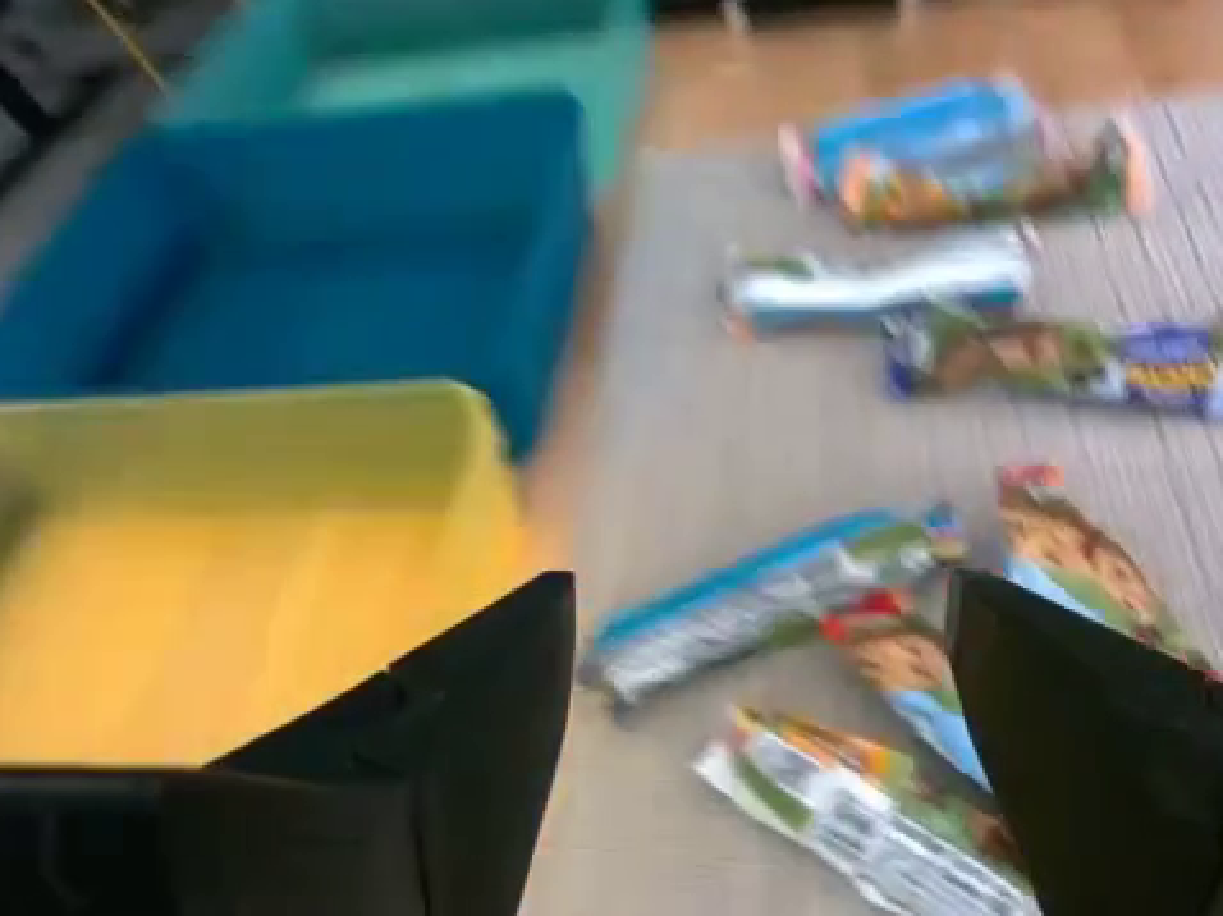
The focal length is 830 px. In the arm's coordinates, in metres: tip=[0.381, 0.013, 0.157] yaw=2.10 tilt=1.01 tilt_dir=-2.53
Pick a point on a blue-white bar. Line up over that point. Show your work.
Blue-white bar: pixel (771, 597)
Spot straight below the gripper: (781, 877)
Offset right in the image ≈ 0.004 m
Offset up in the image ≈ 0.079 m
Image right, in the arm's axes = (cos(yaw), sin(yaw)) = (cos(2.10), sin(2.10)) = (-0.505, 0.863)
Image up, in the arm's axes = (-sin(yaw), cos(yaw)) = (-0.863, -0.505)
Move = offset right × image right + offset up × image up = 0.004 × (-0.505, 0.863) + 0.079 × (-0.863, -0.505) = (-0.070, -0.036) m
Target = tip + move = (0.381, 0.013) + (-0.070, -0.036) = (0.311, -0.023) m
Distance to move = √((-0.070)² + (-0.036)²) = 0.079 m
Lined up to begin with (within 0.02 m)? 0.079 ≥ 0.02, so no
